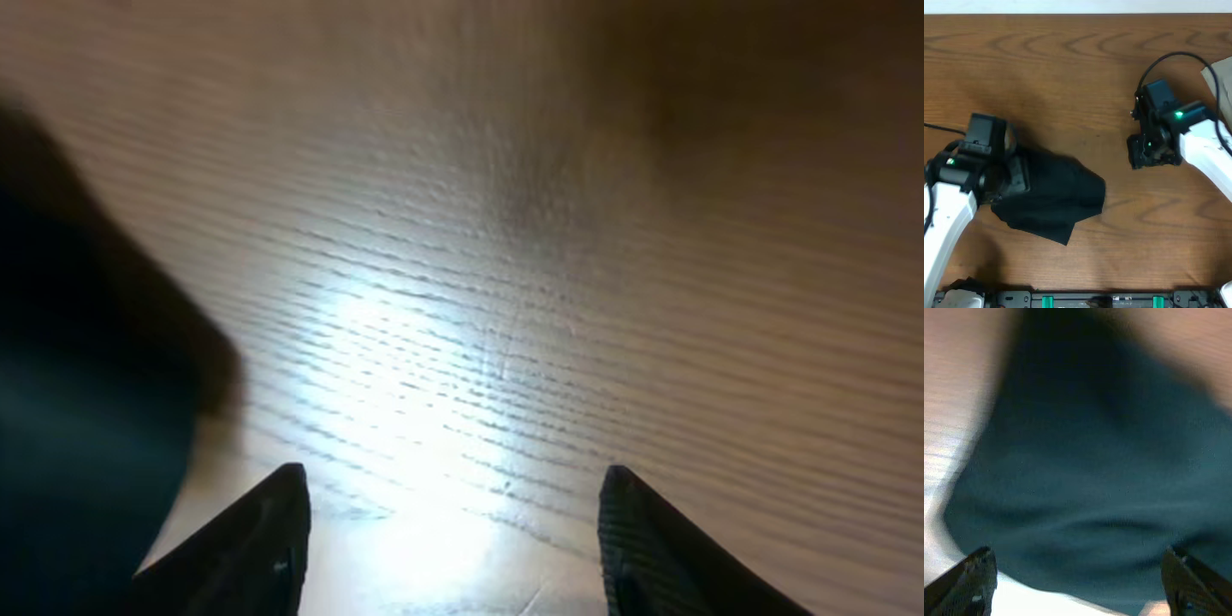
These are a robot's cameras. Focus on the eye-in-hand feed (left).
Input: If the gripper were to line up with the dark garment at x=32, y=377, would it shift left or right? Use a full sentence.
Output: From the hand's current position, the dark garment at x=32, y=377 is to the left.
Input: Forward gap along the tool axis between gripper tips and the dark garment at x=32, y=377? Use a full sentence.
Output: The dark garment at x=32, y=377 lies ahead of the gripper tips, along the gripper axis, by 73mm.
